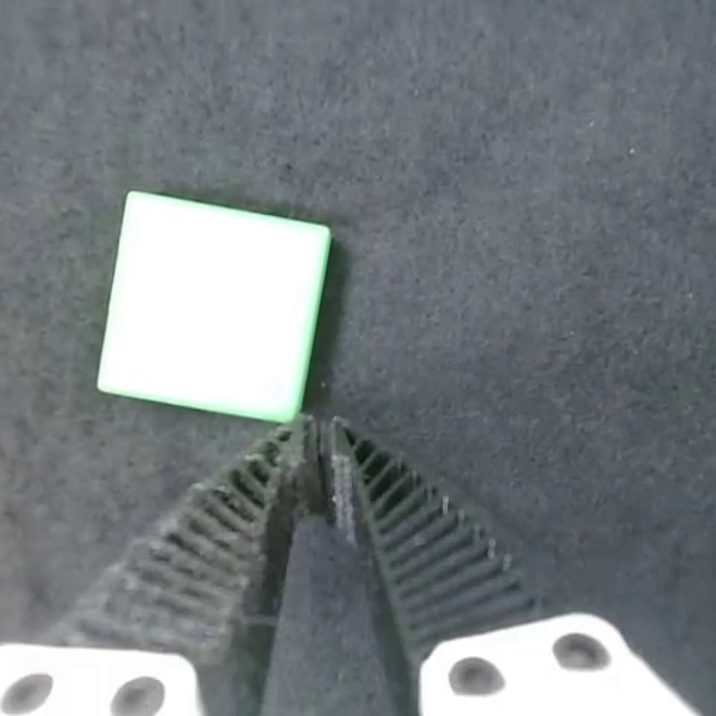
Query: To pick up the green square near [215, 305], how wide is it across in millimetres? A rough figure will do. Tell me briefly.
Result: Roughly 36 mm.
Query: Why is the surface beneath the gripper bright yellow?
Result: The surface is not bright yellow; it is dark grey.
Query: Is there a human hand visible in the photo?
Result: No, there is not.
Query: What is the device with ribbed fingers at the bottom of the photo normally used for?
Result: It is a gripper, normally used for grasping and holding objects.
